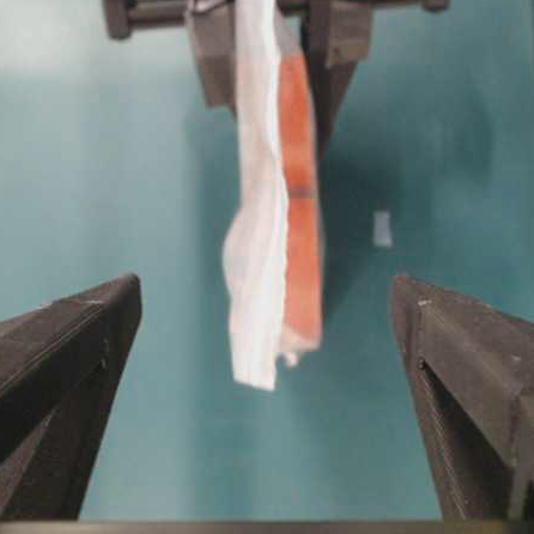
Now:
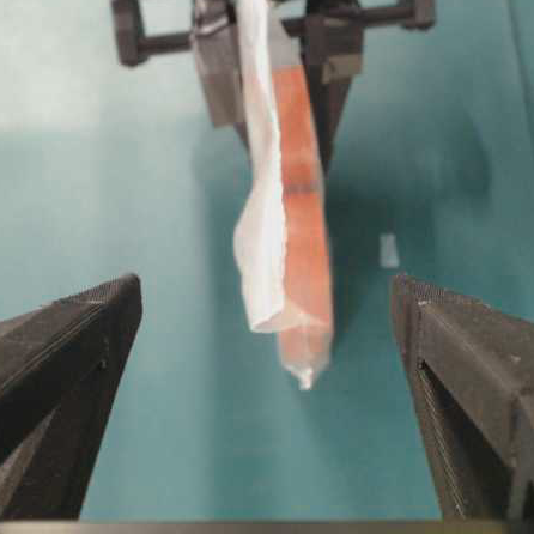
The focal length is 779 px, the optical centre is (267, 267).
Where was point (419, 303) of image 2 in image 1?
on the gripper
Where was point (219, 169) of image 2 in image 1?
[212, 133]
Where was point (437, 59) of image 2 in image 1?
[447, 21]
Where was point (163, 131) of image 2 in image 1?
[154, 87]
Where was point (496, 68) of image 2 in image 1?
[509, 35]
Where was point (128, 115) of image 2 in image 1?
[117, 68]
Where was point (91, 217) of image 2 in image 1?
[78, 178]
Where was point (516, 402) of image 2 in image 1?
on the gripper
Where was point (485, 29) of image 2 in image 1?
out of view
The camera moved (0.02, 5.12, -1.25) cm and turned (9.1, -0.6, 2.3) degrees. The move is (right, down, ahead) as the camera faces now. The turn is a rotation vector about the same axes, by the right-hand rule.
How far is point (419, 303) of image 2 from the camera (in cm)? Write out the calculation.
Same point in image 1: it moves with the camera, so can't triangulate
Depth by eye ~ 12.7 cm
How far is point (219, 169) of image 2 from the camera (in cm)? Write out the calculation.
Same point in image 1: (212, 133)
Lens distortion: small
Corrected for the turn = (212, 133) rotated by (-9.1, 0.6, -2.3) degrees = (218, 260)
Disparity in y = 260 - 169 = 91 px
Pixels from centre = 260 - 267 = -7 px
Depth = (focal length * move down - pixels from centre * move ahead) / disparity = (779 * 5.12 - (-7) * (-1.25)) / 91 = (3988.48 - 8.75) / 91 = 3979.73 / 91 = 43.7 cm
